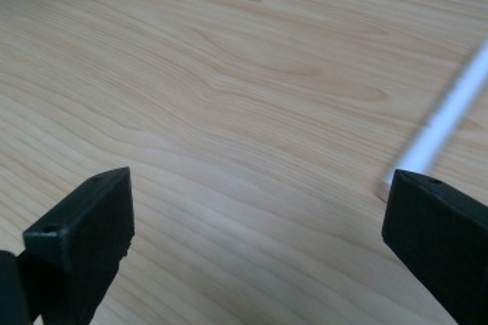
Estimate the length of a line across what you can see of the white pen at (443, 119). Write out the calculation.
Physical size ≈ 1.4 cm
Edges: (431, 110), (455, 128)
Size in pixels = sqrt((455 - 431)^2 + (128 - 110)^2) = 30 px
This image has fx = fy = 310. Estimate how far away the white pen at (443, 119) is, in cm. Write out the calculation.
Depth = focal length * physical size / size in pixels = 310 * 1.4 / 30 = 14.5 cm
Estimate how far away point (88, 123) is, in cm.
18.0
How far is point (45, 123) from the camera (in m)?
0.182
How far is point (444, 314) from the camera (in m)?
0.117
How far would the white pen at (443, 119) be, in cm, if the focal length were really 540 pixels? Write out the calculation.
Depth = focal length * physical size / size in pixels = 540 * 1.4 / 30 = 25.2 cm
